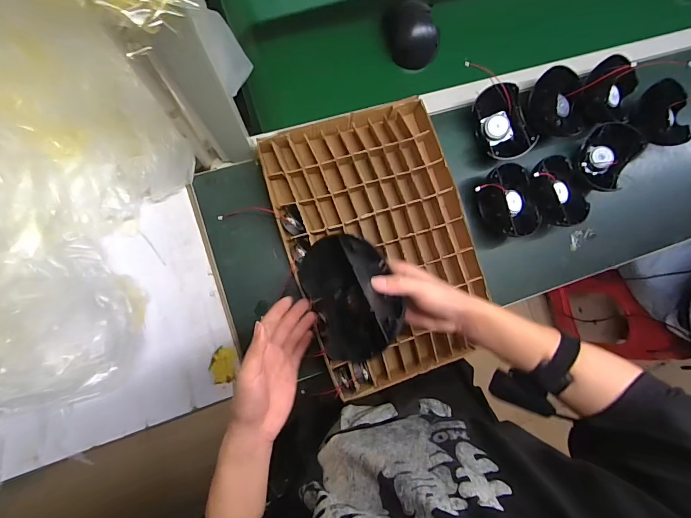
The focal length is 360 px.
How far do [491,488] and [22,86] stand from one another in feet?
2.40

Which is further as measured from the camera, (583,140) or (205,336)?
(583,140)

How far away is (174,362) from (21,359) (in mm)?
195

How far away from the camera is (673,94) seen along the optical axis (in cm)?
69.1

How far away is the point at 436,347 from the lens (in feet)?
2.02

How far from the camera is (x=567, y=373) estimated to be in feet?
1.23

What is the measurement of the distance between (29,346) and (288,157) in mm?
478

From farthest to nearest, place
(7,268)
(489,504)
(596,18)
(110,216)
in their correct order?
1. (596,18)
2. (110,216)
3. (7,268)
4. (489,504)

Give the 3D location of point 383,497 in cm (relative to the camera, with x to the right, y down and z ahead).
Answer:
(3.4, 20.6, 31.9)

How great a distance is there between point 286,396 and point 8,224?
417mm

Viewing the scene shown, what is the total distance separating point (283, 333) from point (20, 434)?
0.49 m

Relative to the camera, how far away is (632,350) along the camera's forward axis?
1148mm

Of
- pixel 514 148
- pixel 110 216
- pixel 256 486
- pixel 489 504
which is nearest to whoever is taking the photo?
pixel 489 504

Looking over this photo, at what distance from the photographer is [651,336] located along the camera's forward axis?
103.5 centimetres

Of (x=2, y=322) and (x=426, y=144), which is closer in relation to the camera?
(x=2, y=322)

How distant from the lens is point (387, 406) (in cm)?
48.9

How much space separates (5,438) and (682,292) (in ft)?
4.60

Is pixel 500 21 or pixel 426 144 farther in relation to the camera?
pixel 500 21

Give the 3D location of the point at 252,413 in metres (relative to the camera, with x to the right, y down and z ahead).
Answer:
(-0.091, 0.153, 0.368)

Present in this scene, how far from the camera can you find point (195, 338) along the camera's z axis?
61.7 cm

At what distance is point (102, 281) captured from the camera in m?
0.52

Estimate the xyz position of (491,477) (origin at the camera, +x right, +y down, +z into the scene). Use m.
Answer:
(0.119, 0.178, 0.296)

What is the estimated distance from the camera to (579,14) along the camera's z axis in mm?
911
